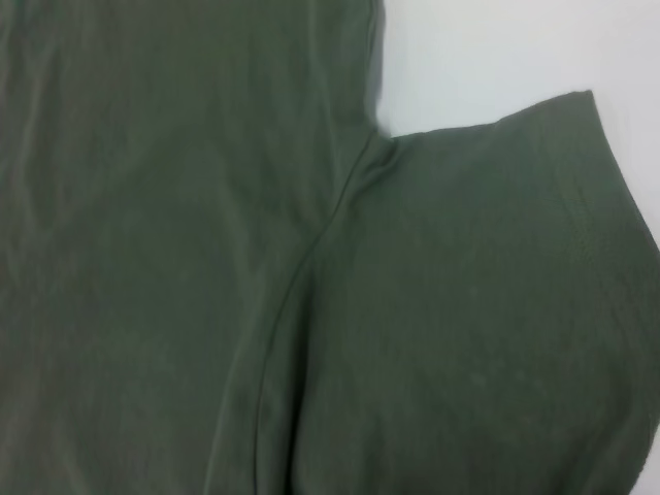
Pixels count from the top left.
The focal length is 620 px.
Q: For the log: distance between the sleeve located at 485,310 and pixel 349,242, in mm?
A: They're about 61 mm apart.
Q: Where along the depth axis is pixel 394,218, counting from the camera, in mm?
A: 251 mm from the camera.
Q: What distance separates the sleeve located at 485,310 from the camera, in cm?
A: It's about 22.8 cm away.
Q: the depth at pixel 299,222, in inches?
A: Around 10.5 in.
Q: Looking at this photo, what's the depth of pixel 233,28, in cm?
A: 32.8 cm or so.
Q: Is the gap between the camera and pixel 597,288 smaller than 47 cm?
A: Yes
